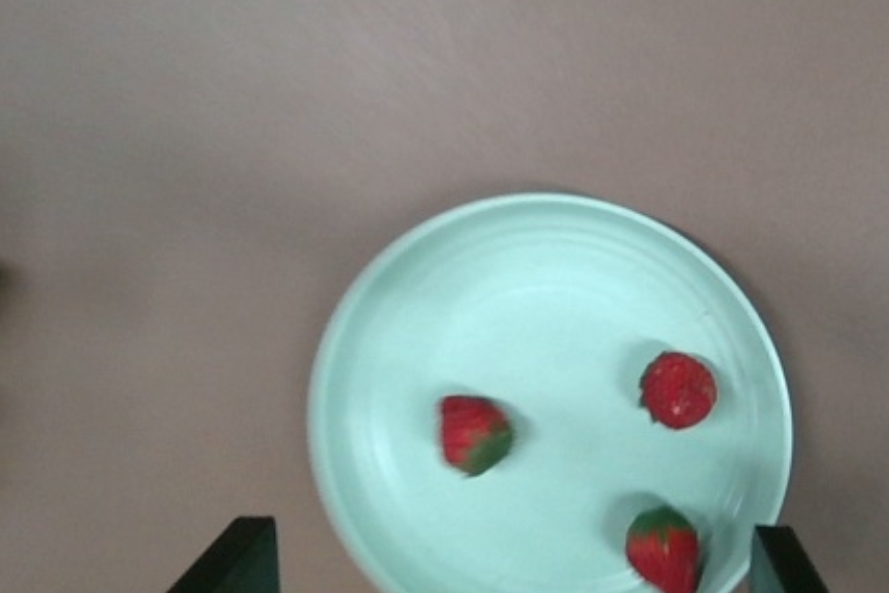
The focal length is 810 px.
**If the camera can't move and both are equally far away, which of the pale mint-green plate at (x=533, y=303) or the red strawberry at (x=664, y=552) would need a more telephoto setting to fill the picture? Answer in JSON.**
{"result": "the red strawberry"}

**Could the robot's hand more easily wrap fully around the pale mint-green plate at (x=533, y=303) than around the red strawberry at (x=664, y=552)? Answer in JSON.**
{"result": "no"}

